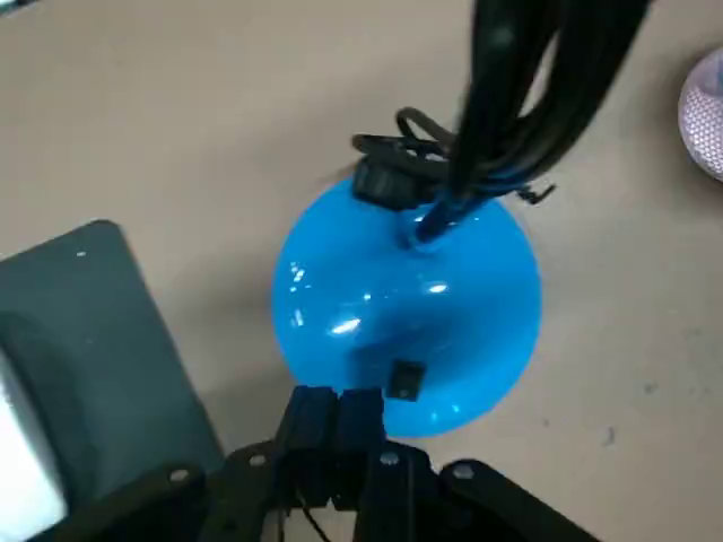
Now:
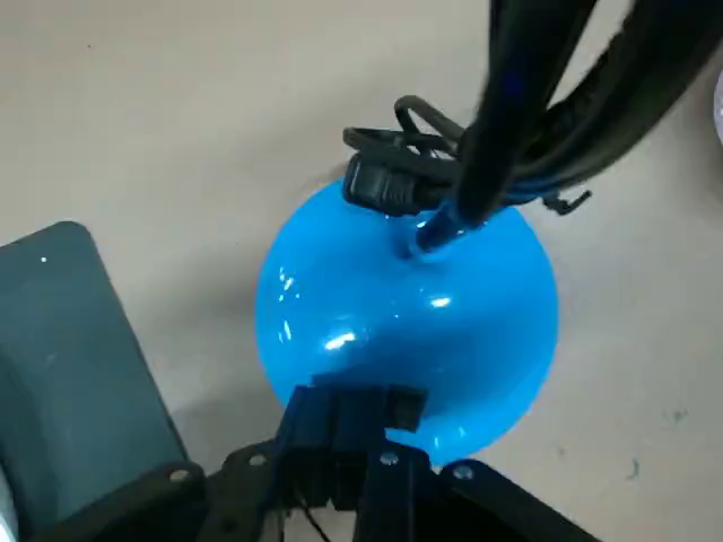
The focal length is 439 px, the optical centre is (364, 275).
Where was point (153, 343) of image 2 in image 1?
[180, 330]
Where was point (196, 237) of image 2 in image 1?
[217, 234]
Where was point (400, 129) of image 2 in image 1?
[400, 135]
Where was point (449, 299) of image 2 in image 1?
[445, 285]
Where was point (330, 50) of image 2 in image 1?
[335, 65]
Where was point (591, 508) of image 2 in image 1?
[574, 470]
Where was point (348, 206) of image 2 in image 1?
[355, 202]
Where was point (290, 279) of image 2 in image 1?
[302, 271]
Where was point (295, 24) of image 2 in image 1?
[303, 42]
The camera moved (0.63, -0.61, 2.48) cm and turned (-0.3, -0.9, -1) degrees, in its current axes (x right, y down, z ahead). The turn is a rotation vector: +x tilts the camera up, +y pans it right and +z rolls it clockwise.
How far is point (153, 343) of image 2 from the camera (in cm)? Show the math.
In image 1: (180, 330)
Lens distortion: small
With the camera's turn undone = (180, 330) rotated by (0.3, 0.9, 1) degrees = (187, 324)
Parallax in x = 187 - 153 = 34 px
Pixels from centre = 187 - 364 = -177 px
Depth = (focal length * move right - pixels from centre * move ahead) / parallax = (439 * 0.63 - (-177) * 2.48) / 34 = (276.57 - (-438.96)) / 34 = 715.53 / 34 = 21.0 cm
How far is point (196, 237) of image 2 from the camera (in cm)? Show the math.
In image 1: (217, 234)
Lens distortion: small
With the camera's turn undone = (217, 234) rotated by (0.3, 0.9, 1) degrees = (225, 229)
Parallax in x = 225 - 196 = 29 px
Pixels from centre = 225 - 364 = -139 px
Depth = (focal length * move right - pixels from centre * move ahead) / parallax = (439 * 0.63 - (-139) * 2.48) / 29 = (276.57 - (-344.72)) / 29 = 621.29 / 29 = 21.4 cm
